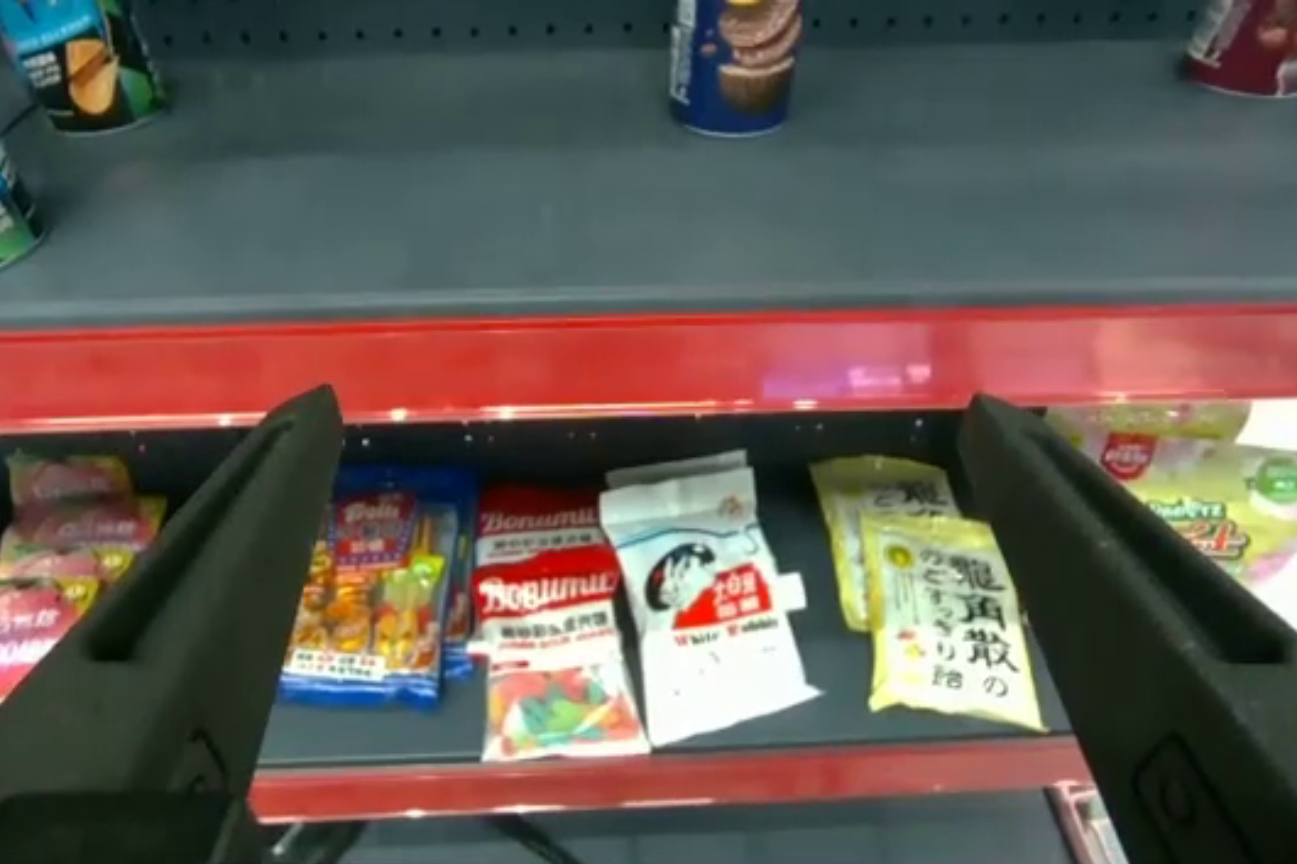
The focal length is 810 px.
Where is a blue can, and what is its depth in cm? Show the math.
Pixel: (713, 45)
Edge pixels: (671, 68), (791, 68)
Span in pixels = 791 - 671 = 120 px
True span ≈ 6.3 cm
Distance = focal length * true span / span in pixels = 810 * 6.3 / 120 = 42.5 cm
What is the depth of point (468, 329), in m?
0.310
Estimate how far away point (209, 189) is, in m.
0.395
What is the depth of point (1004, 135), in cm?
42.7
